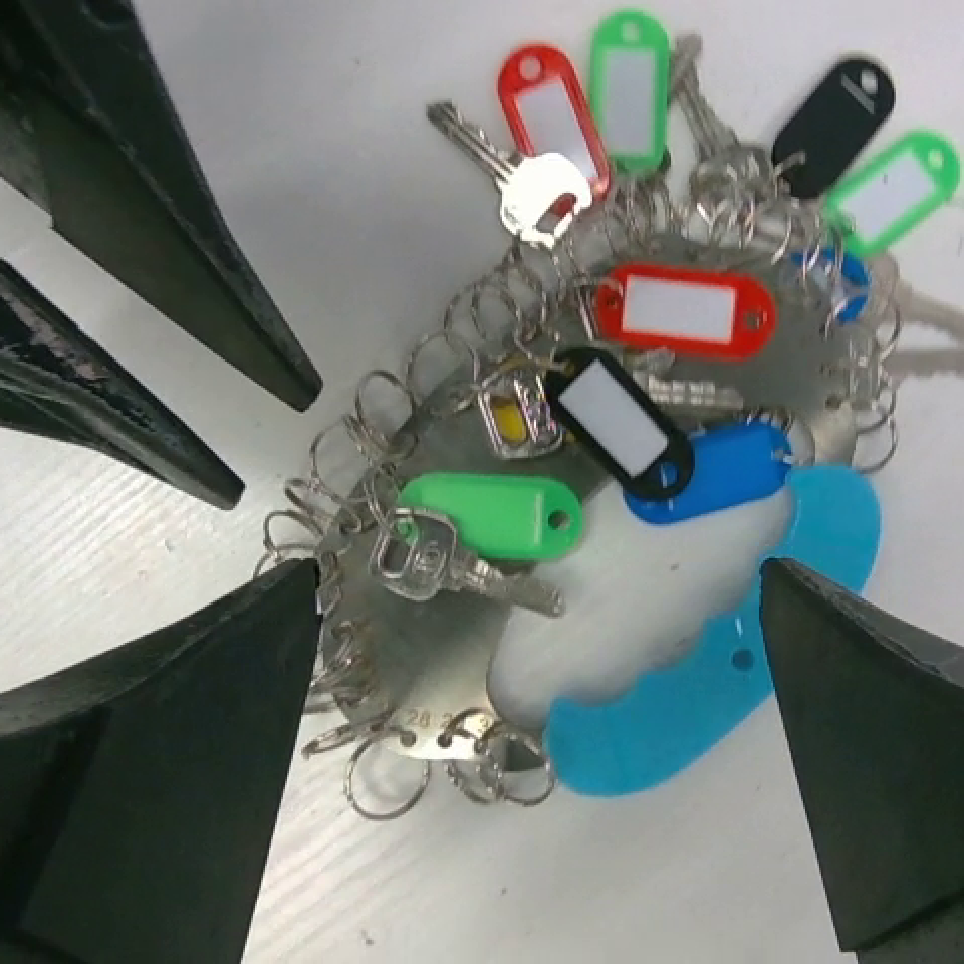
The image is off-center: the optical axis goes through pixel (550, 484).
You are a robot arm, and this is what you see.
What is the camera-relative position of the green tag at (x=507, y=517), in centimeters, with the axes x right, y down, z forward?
(-1.1, 0.9, 20.7)
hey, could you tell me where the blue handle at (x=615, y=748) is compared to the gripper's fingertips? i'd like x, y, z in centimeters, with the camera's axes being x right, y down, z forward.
(1.9, 5.4, 6.1)
